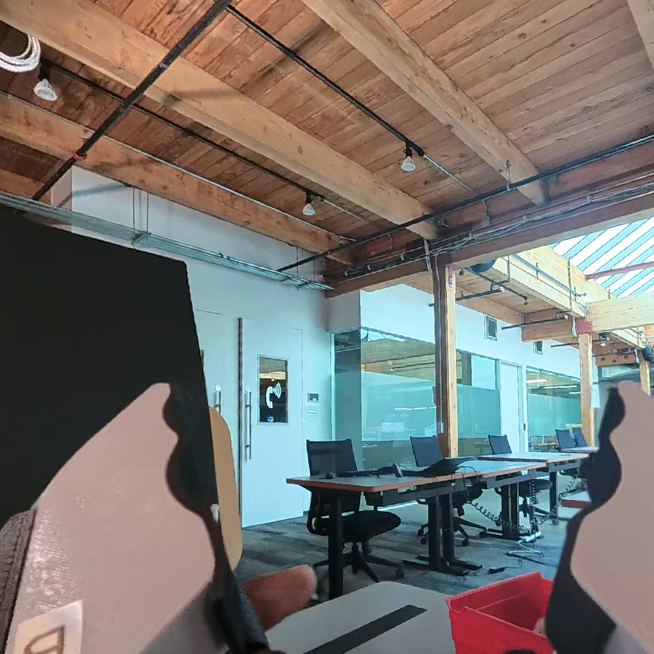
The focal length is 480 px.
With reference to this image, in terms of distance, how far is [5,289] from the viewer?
607 mm

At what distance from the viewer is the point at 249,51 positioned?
352.7 cm

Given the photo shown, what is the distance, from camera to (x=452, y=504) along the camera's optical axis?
3.553 metres

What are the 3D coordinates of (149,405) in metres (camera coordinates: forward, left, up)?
(0.114, 0.039, -0.020)

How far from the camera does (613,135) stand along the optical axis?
396.9cm

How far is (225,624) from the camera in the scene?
68 mm

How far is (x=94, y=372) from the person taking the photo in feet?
2.016

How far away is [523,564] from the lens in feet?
10.839

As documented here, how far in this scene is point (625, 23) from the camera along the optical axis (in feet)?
9.802

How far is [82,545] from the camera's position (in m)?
0.077
